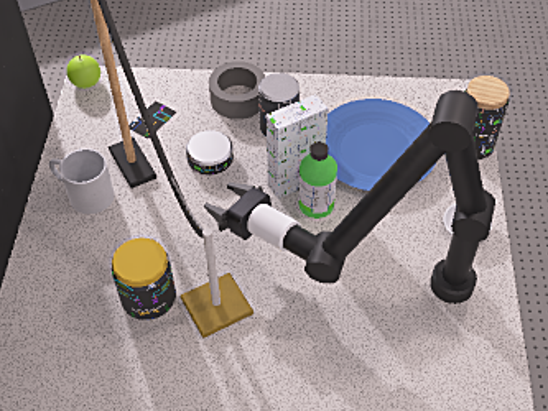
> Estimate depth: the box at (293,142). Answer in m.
1.33
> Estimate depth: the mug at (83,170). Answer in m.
1.43
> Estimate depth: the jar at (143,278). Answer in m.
1.20
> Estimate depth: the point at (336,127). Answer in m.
1.52
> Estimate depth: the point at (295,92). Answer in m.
1.44
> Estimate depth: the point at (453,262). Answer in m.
1.23
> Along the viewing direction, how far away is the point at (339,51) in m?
2.73
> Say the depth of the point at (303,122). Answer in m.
1.31
